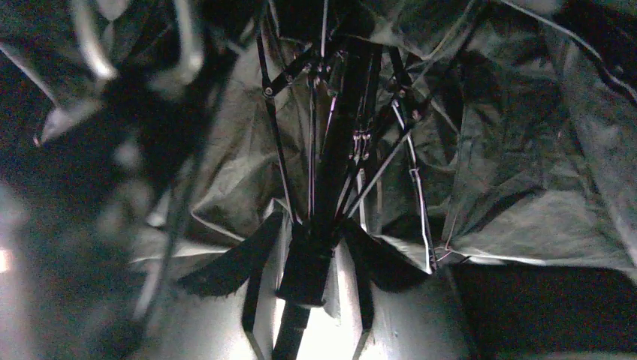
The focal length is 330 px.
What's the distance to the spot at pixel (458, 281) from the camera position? 1.3 inches.
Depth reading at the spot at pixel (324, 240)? 4.5 inches.
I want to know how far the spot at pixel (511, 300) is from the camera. 1.3 inches.
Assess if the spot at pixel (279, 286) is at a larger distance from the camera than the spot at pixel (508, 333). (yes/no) Yes.
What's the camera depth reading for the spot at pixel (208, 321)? 1.9 inches.
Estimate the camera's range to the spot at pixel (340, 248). 4.2 inches.
